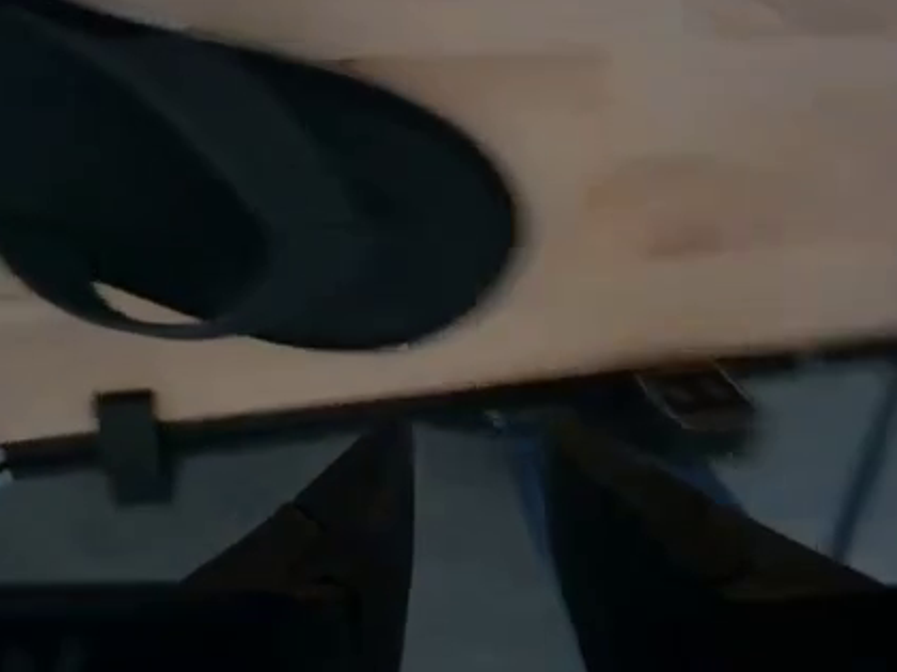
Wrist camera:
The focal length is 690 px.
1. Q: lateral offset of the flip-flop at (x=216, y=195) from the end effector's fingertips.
left by 7.7 centimetres
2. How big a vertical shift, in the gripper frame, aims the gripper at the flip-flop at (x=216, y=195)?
up by 1.9 centimetres
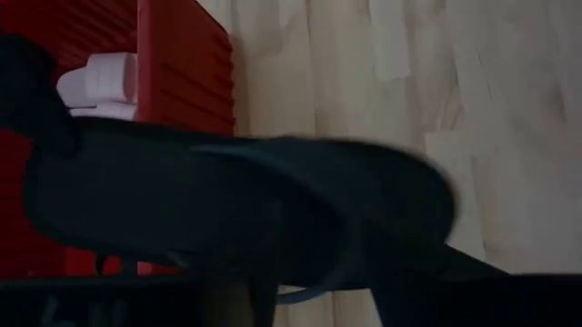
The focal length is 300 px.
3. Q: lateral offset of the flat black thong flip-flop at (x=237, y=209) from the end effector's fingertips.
left by 4.4 centimetres
